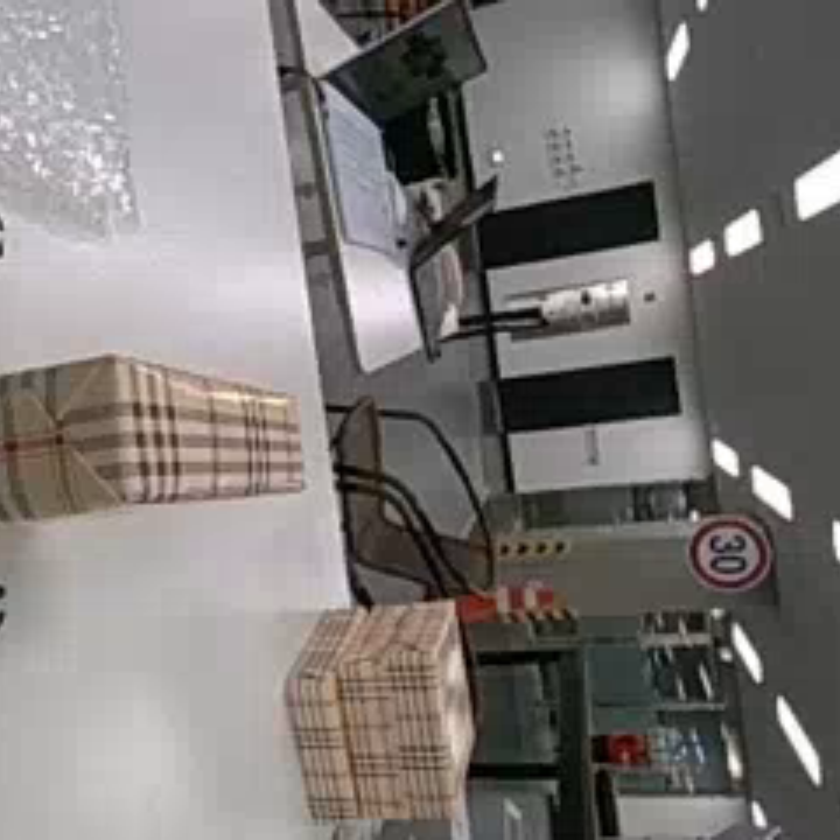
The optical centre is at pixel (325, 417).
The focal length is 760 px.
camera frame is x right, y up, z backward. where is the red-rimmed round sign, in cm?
(233.0, -73.5, -435.7)

